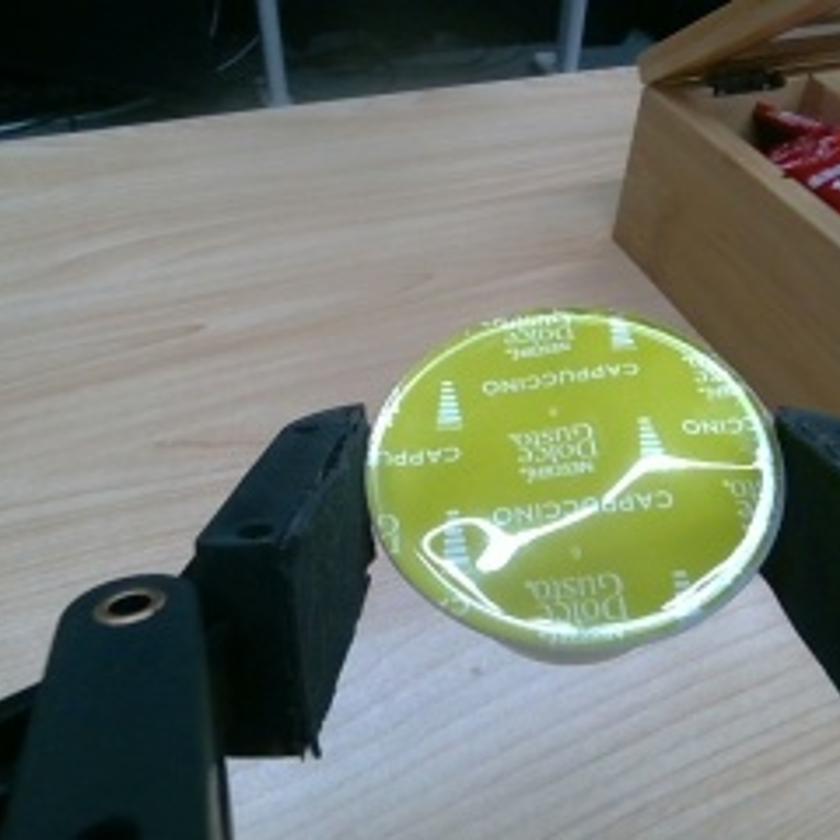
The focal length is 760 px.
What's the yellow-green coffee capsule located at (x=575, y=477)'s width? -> About 4.6 centimeters
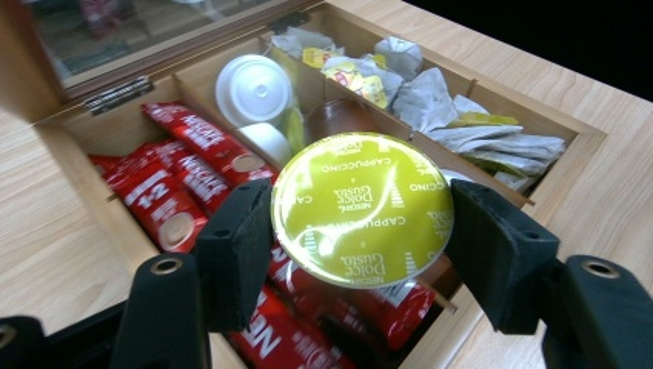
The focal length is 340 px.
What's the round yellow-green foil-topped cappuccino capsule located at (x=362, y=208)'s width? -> About 4.8 centimeters
